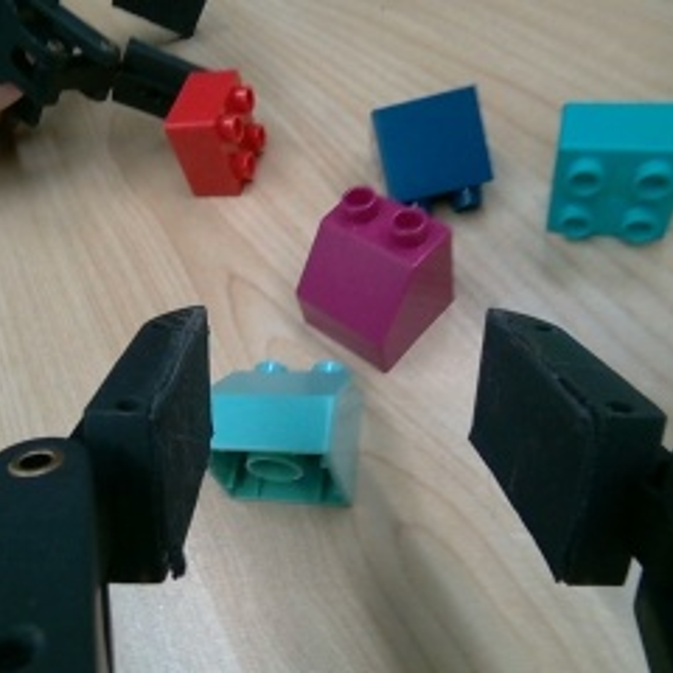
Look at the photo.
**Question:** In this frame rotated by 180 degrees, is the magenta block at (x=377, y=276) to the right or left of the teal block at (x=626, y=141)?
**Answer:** Right.

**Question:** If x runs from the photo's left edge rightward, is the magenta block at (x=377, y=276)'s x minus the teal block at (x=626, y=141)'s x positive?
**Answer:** No.

